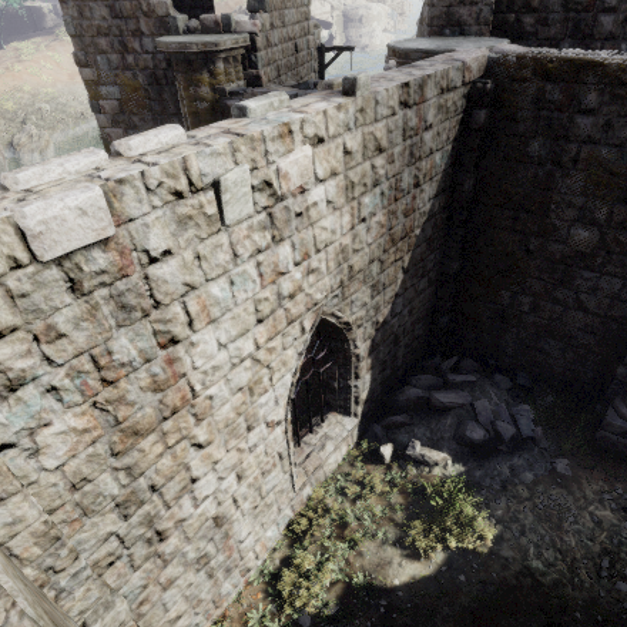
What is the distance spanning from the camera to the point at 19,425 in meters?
3.48

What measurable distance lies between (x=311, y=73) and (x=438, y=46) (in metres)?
10.9

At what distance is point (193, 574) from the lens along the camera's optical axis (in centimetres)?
599

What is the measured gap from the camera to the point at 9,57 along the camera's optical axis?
147 ft

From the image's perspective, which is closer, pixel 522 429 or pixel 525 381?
pixel 522 429

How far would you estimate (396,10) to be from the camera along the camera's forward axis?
241 feet

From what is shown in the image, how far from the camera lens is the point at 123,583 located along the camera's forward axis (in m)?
4.88

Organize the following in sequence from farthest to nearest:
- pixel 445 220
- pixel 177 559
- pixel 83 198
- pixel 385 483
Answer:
pixel 445 220 → pixel 385 483 → pixel 177 559 → pixel 83 198

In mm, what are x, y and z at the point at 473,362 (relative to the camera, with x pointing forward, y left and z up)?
(10498, -3739, -1201)

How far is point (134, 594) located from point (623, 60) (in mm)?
9919

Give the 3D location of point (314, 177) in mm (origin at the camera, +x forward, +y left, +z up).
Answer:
(5462, -12, 1524)

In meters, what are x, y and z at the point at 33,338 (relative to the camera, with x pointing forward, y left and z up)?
(3.43, 2.08, -0.21)

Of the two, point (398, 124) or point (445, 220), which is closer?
point (398, 124)

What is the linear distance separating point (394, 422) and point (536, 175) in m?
5.31

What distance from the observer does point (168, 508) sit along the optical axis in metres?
5.18

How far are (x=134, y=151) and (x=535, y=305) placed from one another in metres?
8.12

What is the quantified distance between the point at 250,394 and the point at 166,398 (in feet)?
4.74

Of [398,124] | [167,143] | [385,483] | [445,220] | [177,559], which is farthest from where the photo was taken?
[445,220]

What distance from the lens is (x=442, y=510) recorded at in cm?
804

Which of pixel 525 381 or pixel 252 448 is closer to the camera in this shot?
pixel 252 448

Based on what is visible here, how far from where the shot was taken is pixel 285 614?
6878mm

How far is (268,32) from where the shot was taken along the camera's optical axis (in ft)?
47.3

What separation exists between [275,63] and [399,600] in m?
15.1
